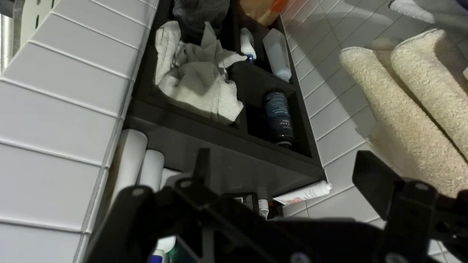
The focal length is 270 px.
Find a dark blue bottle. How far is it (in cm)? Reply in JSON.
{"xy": [278, 114], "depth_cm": 72.8}
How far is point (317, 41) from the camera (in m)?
0.832
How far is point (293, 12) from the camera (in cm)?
100.7
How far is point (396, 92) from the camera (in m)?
0.383
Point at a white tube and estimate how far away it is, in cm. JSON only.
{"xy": [303, 193], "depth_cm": 58.4}
